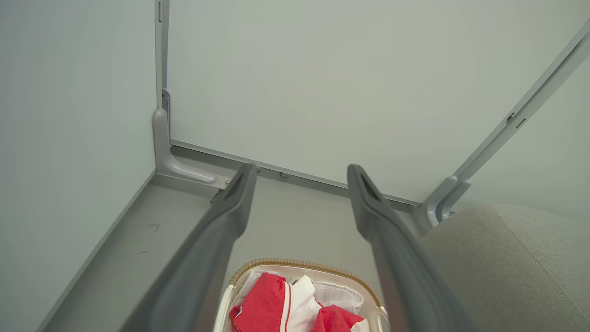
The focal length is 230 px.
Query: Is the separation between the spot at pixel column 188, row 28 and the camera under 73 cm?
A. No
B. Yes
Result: B. Yes
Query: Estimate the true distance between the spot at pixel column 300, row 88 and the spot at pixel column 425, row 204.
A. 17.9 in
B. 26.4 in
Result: B. 26.4 in
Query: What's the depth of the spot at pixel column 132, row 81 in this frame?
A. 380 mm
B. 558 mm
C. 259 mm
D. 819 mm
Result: A. 380 mm
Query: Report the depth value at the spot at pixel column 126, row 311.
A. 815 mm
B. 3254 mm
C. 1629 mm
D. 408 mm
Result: D. 408 mm
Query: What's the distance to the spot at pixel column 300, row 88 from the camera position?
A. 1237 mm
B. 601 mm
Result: B. 601 mm
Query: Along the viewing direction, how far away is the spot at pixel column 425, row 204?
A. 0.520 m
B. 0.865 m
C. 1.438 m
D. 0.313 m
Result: B. 0.865 m
